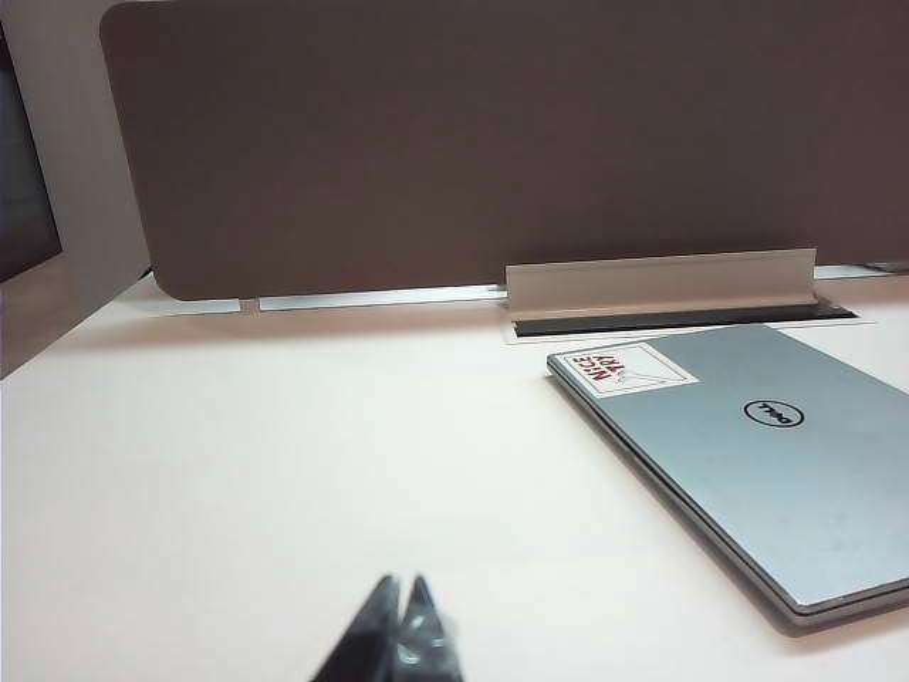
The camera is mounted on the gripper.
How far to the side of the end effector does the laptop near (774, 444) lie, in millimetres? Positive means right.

215

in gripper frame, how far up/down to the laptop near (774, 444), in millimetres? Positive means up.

-193

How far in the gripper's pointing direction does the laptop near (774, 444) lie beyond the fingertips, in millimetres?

288

